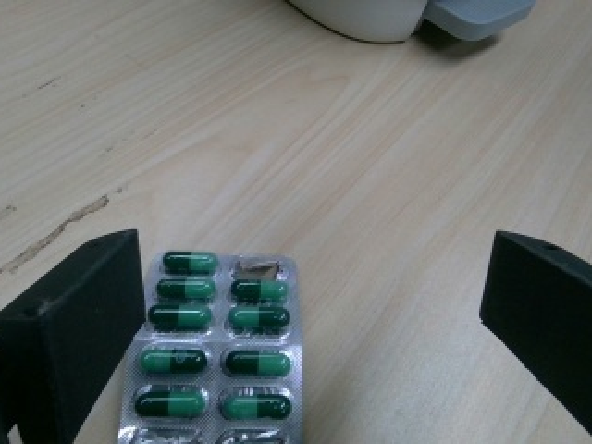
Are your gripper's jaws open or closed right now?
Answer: Open
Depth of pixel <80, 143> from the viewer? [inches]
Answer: 7.2 inches
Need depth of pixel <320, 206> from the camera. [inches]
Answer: 7.1 inches
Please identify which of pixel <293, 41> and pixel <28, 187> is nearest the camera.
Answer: pixel <28, 187>
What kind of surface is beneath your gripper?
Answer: A light wood-grain tabletop
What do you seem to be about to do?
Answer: Pick up a blister pack of capsules
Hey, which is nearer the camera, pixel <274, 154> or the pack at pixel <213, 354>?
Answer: the pack at pixel <213, 354>
